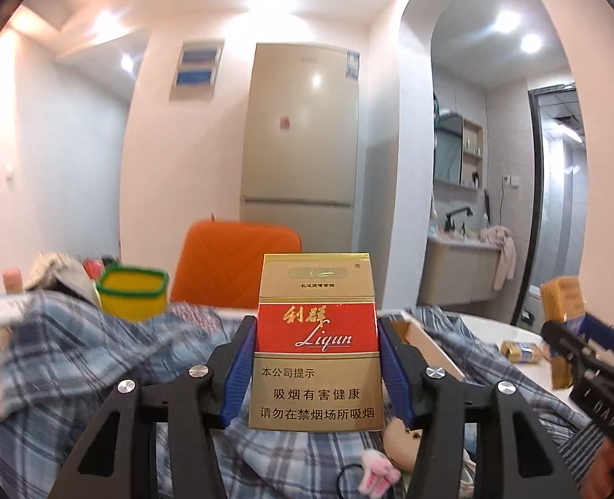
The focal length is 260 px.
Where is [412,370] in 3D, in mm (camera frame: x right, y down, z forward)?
(36, 41, 76)

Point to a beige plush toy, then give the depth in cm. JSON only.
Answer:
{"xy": [403, 436], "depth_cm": 18.2}

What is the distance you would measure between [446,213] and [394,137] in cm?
88.6

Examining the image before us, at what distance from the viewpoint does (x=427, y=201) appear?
4.303 feet

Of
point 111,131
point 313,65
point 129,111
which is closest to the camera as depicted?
point 313,65

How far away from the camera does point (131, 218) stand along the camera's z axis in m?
1.448

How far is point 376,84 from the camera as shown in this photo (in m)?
1.424

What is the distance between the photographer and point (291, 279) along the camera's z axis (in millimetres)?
124

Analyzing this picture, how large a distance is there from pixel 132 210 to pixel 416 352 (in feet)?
6.070

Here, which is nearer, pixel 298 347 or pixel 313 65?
pixel 298 347

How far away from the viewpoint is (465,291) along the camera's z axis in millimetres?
1489

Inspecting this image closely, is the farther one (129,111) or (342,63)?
(129,111)

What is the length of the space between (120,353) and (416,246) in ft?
4.648

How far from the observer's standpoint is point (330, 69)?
3.346 feet

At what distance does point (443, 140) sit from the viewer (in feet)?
5.544

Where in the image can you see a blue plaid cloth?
(85, 353)

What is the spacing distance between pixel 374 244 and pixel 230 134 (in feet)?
3.727

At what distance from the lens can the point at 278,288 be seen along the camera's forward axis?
12.2cm

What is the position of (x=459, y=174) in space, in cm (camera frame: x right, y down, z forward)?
(122.9, -61.2, 175.5)
